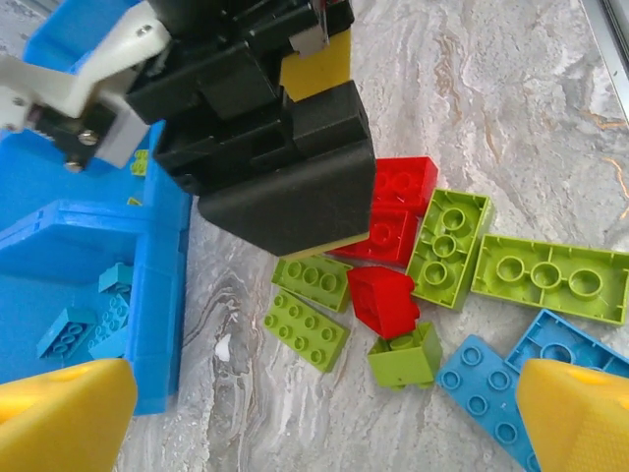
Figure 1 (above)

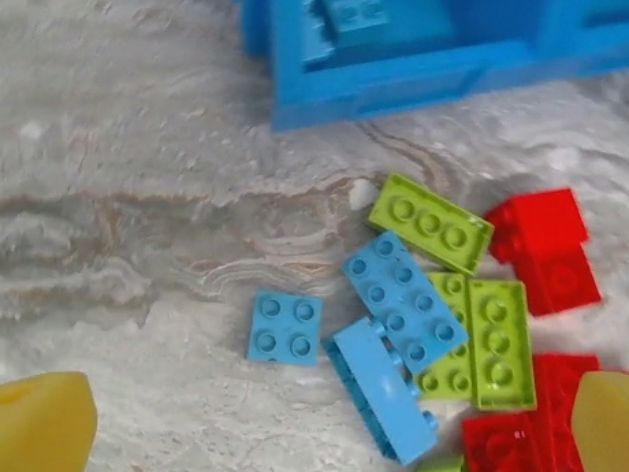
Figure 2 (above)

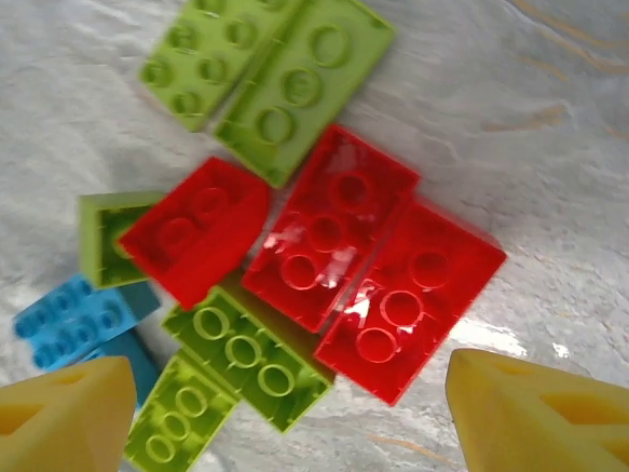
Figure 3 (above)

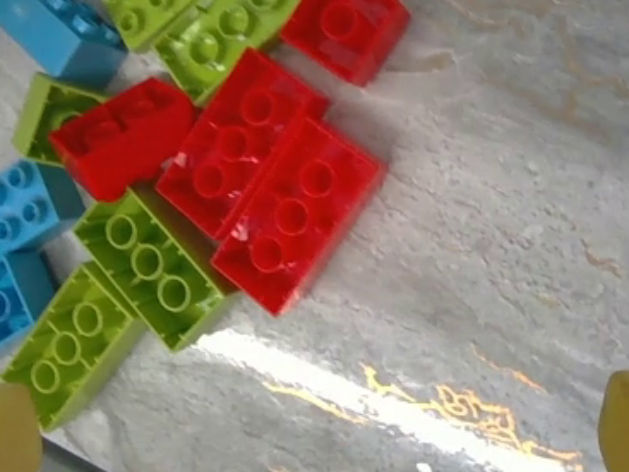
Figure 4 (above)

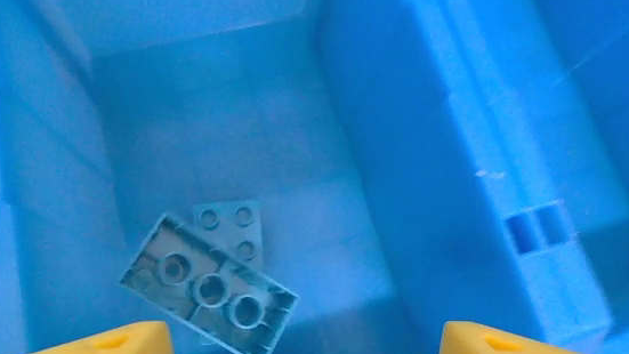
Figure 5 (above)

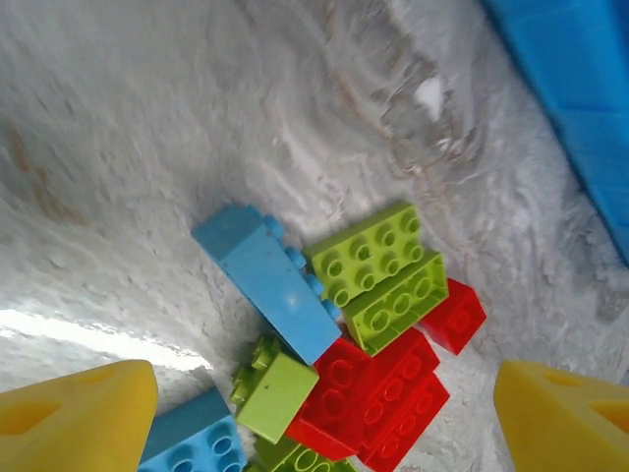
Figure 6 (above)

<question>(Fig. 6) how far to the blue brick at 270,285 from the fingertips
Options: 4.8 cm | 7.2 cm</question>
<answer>4.8 cm</answer>
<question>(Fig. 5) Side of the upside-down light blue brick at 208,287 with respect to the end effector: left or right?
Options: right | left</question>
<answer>left</answer>
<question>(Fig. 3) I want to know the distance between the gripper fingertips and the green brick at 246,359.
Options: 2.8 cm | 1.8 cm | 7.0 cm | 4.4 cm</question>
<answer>7.0 cm</answer>
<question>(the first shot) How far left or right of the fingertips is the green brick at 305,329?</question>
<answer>1.2 cm to the left</answer>
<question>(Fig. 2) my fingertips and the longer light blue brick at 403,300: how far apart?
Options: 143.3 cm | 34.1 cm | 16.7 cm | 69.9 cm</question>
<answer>16.7 cm</answer>
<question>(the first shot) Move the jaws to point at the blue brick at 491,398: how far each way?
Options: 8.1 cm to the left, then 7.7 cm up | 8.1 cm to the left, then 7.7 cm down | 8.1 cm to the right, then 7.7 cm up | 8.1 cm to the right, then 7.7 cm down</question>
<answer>8.1 cm to the right, then 7.7 cm down</answer>
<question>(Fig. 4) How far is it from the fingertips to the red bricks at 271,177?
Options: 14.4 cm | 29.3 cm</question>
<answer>14.4 cm</answer>
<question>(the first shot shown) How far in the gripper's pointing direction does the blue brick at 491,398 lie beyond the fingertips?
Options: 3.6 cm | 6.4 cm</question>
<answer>6.4 cm</answer>
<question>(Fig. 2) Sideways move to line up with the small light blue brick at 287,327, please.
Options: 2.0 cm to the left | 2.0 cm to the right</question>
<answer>2.0 cm to the left</answer>
